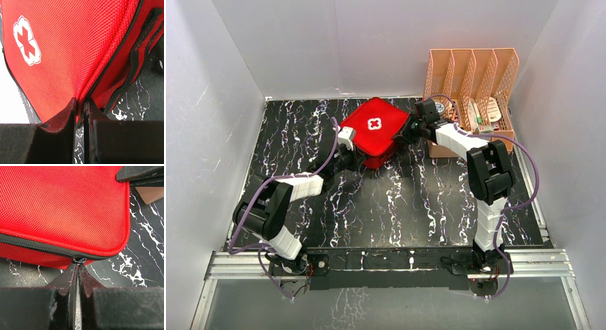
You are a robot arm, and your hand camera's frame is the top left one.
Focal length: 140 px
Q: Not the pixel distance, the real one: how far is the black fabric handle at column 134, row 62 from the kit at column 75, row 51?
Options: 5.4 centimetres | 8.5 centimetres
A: 5.4 centimetres
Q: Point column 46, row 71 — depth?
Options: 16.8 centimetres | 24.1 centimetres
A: 16.8 centimetres
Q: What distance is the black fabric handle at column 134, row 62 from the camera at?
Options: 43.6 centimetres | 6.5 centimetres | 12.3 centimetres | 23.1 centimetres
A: 12.3 centimetres
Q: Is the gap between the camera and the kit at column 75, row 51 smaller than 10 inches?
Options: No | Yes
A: Yes
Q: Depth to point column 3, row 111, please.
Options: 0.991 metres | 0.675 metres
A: 0.675 metres
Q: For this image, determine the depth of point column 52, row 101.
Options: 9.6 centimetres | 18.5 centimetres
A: 18.5 centimetres
